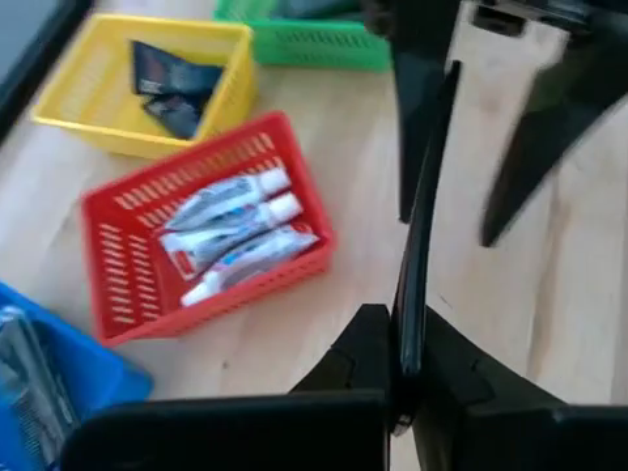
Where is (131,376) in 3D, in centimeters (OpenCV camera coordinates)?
(-11.4, 8.9, 27.8)

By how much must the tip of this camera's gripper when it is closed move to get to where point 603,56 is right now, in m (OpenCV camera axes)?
(0.060, -0.071, 0.003)

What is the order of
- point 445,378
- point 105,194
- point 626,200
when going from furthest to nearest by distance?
point 105,194 → point 626,200 → point 445,378

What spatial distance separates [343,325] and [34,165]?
0.322 m

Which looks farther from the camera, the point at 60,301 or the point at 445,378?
the point at 60,301

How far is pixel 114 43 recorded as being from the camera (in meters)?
0.376

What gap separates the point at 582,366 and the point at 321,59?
29.2 centimetres

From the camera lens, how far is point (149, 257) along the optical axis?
1.040 feet

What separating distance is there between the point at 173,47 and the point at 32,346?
248mm

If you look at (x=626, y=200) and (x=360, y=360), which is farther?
(x=626, y=200)

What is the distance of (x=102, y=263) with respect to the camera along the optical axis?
10.96 inches

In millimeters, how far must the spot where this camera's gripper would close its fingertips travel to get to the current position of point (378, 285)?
171

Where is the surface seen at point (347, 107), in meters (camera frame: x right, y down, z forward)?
(0.027, -0.101, 0.336)

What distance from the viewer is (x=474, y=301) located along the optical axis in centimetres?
25.6

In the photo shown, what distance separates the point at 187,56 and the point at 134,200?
13.9cm

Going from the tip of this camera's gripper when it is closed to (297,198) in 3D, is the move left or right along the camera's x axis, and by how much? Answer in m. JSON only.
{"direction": "left", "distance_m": 0.032}

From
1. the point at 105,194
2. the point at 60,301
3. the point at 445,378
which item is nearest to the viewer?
the point at 445,378

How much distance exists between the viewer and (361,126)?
1.070ft

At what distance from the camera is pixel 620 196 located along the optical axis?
25.3 cm

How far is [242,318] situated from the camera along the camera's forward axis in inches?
11.60

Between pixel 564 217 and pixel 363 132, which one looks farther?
pixel 363 132

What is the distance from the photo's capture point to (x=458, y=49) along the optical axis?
0.328 meters

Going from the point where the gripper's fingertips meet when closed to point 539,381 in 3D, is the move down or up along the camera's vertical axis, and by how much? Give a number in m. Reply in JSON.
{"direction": "down", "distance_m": 0.064}

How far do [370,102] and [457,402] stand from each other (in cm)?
30.3

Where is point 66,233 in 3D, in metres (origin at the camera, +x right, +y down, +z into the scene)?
(-0.200, -0.001, 0.365)

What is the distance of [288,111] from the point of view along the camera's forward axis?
0.351 m

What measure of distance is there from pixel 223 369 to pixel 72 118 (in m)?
0.237
